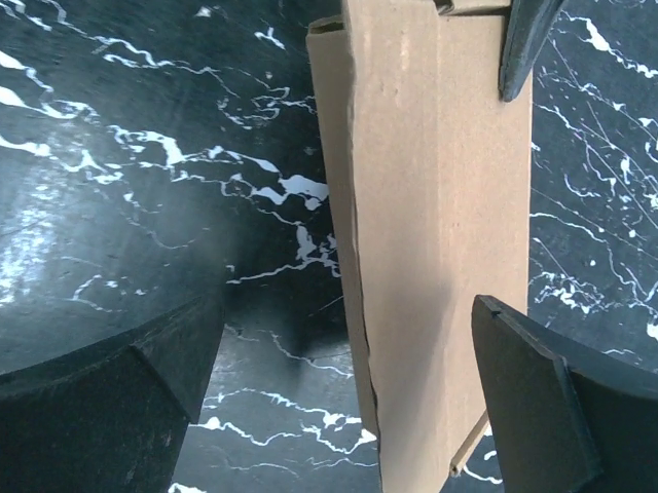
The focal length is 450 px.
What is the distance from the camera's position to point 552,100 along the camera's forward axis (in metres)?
0.308

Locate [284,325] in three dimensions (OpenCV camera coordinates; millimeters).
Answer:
(-25, 46, 261)

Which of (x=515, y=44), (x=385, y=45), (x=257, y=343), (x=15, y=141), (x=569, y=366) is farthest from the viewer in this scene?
(x=257, y=343)

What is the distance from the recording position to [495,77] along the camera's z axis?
159mm

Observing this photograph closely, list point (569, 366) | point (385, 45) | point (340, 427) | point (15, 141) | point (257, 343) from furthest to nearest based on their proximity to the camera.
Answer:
1. point (340, 427)
2. point (257, 343)
3. point (15, 141)
4. point (385, 45)
5. point (569, 366)

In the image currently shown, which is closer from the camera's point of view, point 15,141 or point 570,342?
point 570,342

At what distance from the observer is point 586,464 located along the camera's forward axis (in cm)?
6.9

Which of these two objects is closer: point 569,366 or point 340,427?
point 569,366

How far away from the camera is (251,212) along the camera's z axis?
0.822 feet

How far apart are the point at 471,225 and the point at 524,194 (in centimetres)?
5.3

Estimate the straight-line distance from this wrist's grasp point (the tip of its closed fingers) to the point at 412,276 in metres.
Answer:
0.025

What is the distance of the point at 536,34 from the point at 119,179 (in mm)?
198

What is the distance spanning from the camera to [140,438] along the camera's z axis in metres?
0.098

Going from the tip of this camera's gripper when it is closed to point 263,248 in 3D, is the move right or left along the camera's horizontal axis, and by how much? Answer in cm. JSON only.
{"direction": "left", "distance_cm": 4.1}

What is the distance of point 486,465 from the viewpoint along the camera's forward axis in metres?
0.316

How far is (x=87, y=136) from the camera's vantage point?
8.84 inches

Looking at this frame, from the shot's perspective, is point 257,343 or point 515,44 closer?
point 515,44

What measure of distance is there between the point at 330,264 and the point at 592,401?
20.3 centimetres

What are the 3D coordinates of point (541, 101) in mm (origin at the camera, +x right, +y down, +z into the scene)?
(151, -104, 304)

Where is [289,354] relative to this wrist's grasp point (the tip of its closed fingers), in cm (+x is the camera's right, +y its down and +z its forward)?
(-2.8, 4.4, 11.4)

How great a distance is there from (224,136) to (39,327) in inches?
5.11

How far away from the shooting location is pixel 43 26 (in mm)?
216

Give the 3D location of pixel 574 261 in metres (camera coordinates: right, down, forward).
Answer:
(0.188, 0.011, 0.326)

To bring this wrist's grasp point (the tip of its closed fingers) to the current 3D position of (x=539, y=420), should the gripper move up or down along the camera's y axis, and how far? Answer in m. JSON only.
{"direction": "down", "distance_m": 0.017}

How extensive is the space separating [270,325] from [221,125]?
0.113 meters

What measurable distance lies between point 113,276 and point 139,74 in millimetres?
102

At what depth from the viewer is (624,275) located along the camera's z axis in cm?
34.4
